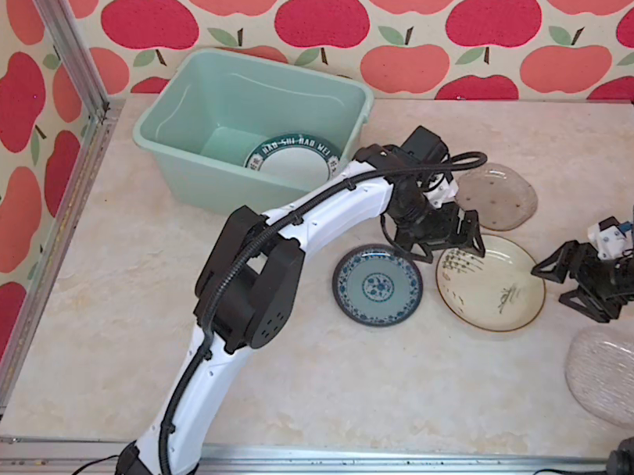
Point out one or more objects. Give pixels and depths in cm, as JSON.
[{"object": "clear glass textured plate", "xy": [616, 376], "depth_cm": 86.9}]
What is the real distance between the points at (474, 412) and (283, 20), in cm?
77.0
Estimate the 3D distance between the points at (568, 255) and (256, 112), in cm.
60.5
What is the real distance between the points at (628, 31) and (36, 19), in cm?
113.7
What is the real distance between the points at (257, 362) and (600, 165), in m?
0.752
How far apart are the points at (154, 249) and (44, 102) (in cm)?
35.4
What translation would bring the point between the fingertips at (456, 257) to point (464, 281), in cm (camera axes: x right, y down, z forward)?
2.2, 4.8, 4.4
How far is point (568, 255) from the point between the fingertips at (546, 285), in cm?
9.5
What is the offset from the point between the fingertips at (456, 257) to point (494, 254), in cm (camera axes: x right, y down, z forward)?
7.9, 0.7, 6.8
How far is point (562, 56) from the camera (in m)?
1.187
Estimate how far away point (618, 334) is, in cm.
90.8
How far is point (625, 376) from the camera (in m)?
0.868
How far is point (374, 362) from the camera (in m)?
0.883
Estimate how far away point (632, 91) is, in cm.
125.9
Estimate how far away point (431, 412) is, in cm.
83.5
